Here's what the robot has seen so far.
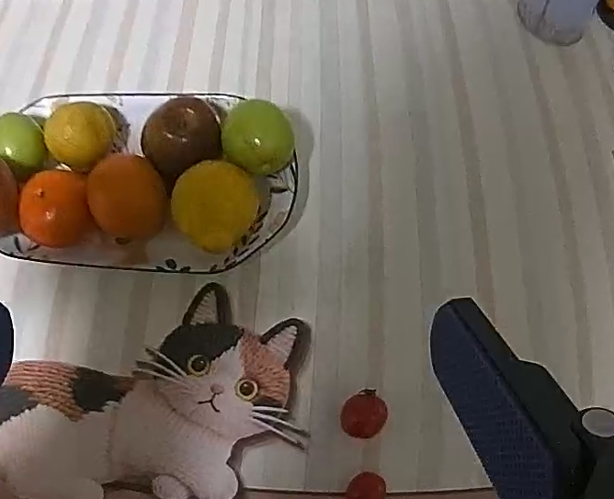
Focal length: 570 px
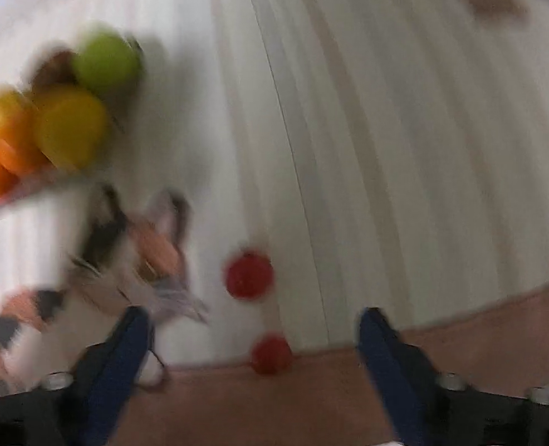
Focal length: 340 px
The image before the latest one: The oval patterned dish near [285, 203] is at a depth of forty-three centimetres.
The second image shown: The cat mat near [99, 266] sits twenty-five centimetres from the camera.
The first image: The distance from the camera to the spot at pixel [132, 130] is forty-six centimetres.
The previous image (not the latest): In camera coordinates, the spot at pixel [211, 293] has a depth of forty-three centimetres.
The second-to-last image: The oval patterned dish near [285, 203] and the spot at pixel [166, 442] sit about twenty centimetres from each other.
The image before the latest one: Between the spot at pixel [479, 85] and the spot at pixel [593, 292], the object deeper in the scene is the spot at pixel [479, 85].
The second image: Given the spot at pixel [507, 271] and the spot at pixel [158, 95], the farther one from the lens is the spot at pixel [158, 95].
